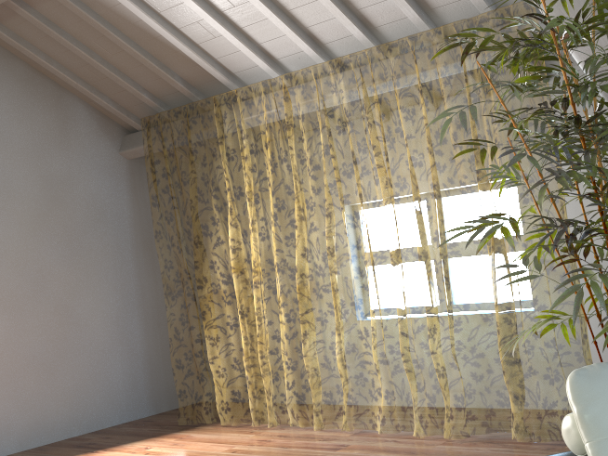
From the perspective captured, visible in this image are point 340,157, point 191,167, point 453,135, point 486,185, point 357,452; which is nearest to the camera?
point 357,452

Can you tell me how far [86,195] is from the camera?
7.04m

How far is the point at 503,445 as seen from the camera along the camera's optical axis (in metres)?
4.91

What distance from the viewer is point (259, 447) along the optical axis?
5.55 metres

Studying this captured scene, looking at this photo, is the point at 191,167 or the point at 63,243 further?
the point at 191,167

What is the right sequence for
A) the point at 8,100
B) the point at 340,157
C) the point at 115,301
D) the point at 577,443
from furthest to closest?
1. the point at 340,157
2. the point at 115,301
3. the point at 8,100
4. the point at 577,443

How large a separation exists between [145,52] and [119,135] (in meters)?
1.35

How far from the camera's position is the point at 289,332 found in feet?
51.2

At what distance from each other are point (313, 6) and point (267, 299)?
1108 centimetres

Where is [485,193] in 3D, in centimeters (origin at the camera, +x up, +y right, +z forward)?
(80, 416, 1911)

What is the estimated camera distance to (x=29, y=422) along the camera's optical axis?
637cm

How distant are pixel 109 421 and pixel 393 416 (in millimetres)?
7341

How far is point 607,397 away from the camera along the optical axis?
2388 millimetres

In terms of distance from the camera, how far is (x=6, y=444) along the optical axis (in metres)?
6.20

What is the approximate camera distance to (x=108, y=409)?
697 cm

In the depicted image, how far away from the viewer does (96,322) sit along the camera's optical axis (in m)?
6.97

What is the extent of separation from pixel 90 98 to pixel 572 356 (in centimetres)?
804

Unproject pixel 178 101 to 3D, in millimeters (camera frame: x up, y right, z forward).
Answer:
(1065, -1054, 6869)

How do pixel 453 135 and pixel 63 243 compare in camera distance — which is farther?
pixel 453 135

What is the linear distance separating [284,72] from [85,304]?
258 cm

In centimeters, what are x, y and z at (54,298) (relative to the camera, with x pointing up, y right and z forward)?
(-58, -204, 667)

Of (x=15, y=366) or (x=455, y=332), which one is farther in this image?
(x=455, y=332)

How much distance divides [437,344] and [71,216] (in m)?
12.1
